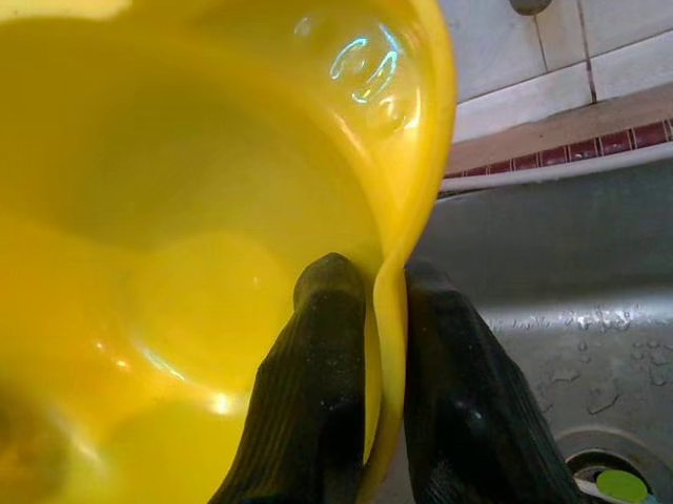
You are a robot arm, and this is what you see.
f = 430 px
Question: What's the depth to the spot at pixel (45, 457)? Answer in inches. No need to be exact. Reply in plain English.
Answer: The spot at pixel (45, 457) sits 5 in from the camera.

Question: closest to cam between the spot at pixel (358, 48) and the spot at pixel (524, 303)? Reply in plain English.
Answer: From the camera's viewpoint, the closer of the spot at pixel (358, 48) and the spot at pixel (524, 303) is the spot at pixel (358, 48).

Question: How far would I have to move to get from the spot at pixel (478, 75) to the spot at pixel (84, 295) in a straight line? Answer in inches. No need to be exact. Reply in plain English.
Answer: The direct distance between the spot at pixel (478, 75) and the spot at pixel (84, 295) works out to 13 in.

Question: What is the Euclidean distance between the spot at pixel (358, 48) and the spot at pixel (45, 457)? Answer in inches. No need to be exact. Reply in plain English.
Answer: distance from the spot at pixel (358, 48) to the spot at pixel (45, 457) is roughly 6 in

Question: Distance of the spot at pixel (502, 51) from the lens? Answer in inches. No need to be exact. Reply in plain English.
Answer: The distance from the camera to the spot at pixel (502, 51) is 13 in.

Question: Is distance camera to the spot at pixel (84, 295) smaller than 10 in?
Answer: Yes

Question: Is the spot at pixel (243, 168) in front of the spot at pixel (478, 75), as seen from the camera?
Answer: Yes

